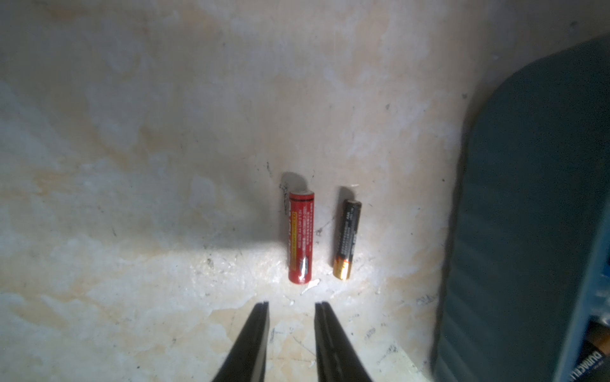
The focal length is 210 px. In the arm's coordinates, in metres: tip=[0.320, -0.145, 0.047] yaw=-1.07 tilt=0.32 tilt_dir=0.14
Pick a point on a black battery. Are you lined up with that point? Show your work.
Black battery: at (346, 240)
Spot straight below the gripper: (293, 283)
Error right in the picture ≈ 0.029 m
Error up in the picture ≈ 0.020 m
Picture right, in the arm's axes = (cos(yaw), sin(yaw)) = (cos(-1.07), sin(-1.07)) = (0.480, -0.877)
Picture up, in the arm's axes = (-sin(yaw), cos(yaw)) = (0.877, 0.480)
Move = error right * picture right + error up * picture up = 0.029 * (0.480, -0.877) + 0.020 * (0.877, 0.480) = (0.031, -0.016) m
Target = tip + move = (0.320, -0.145) + (0.031, -0.016) = (0.351, -0.161) m
Length of the move = sqrt(0.031^2 + (-0.016)^2) = 0.035 m
Lined up (within 0.02 m)? 0.035 >= 0.02, so no
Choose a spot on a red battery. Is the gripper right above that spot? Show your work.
Red battery: at (301, 237)
Spot straight below the gripper: (293, 283)
Error right in the picture ≈ 0.005 m
Error up in the picture ≈ 0.025 m
Picture right, in the arm's axes = (cos(yaw), sin(yaw)) = (cos(-1.07), sin(-1.07)) = (0.480, -0.877)
Picture up, in the arm's axes = (-sin(yaw), cos(yaw)) = (0.877, 0.480)
Move = error right * picture right + error up * picture up = 0.005 * (0.480, -0.877) + 0.025 * (0.877, 0.480) = (0.024, 0.008) m
Target = tip + move = (0.320, -0.145) + (0.024, 0.008) = (0.344, -0.137) m
Length of the move = sqrt(0.024^2 + 0.008^2) = 0.025 m
Lined up (within 0.02 m)? 0.025 >= 0.02, so no
